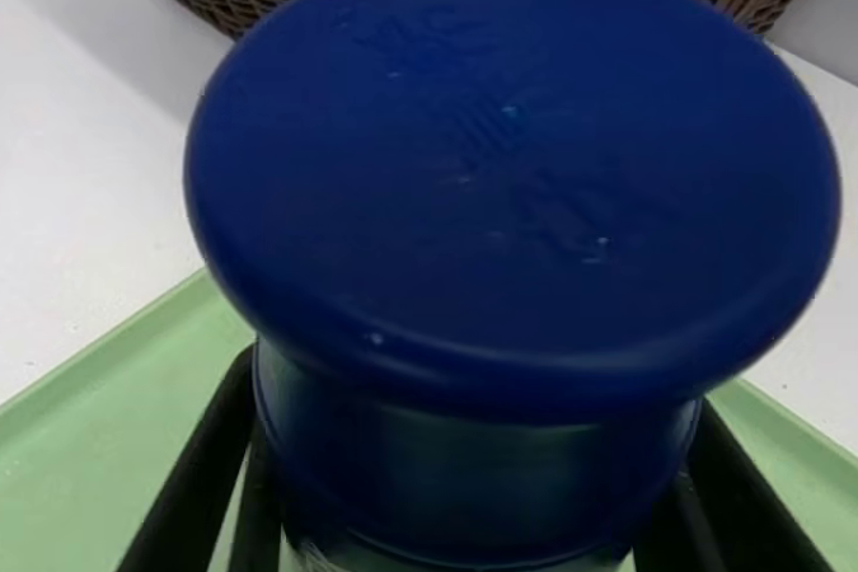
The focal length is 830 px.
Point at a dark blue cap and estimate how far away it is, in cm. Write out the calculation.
Pixel: (516, 191)
Endpoints: (189, 134), (834, 236)
Size in the image = sqrt((834 - 189)^2 + (236 - 134)^2) = 653 px
True size: about 5.7 cm
Depth = focal length * true size / size in the image = 830 * 5.7 / 653 = 7.2 cm
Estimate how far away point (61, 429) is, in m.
0.26
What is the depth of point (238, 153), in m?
0.07
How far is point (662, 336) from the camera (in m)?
0.06
